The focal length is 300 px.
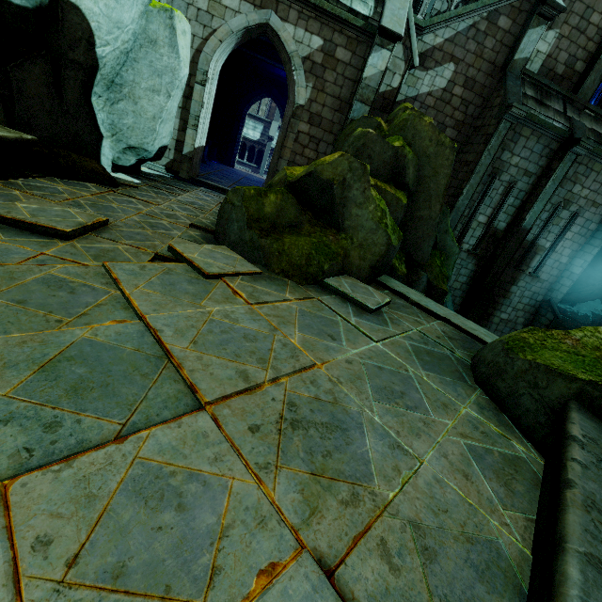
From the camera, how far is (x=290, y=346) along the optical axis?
3213 mm

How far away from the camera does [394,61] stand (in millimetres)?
10359

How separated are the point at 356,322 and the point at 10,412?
12.1ft

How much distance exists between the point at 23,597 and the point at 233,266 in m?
3.74

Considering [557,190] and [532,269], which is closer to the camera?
[557,190]

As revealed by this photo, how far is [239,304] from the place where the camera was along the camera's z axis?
372 centimetres

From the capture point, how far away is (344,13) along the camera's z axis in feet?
29.6

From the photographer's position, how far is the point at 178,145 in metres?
10.3

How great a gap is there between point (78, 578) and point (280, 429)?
1.26 metres

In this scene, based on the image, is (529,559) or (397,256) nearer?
(529,559)

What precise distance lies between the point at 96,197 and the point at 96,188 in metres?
0.54

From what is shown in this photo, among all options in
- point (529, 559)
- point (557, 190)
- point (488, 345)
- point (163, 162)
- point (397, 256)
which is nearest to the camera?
point (529, 559)

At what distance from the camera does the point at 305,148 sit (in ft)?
35.0

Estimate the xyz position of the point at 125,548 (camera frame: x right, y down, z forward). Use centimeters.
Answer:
(-78, 111, 134)

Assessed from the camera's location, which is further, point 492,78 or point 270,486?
point 492,78

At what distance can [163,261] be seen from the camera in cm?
438

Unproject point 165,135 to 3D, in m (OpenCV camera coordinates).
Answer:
(-3.68, -4.46, 8.14)

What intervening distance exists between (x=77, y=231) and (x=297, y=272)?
3201mm

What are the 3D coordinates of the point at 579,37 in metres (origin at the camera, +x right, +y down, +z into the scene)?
(10.26, -9.71, 11.08)

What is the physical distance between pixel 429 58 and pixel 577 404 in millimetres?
12907

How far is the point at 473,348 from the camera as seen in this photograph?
5.12 metres

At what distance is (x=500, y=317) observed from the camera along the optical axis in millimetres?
14742

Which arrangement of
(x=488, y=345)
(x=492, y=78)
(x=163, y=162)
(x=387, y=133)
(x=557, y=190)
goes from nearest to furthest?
(x=488, y=345) < (x=387, y=133) < (x=163, y=162) < (x=492, y=78) < (x=557, y=190)
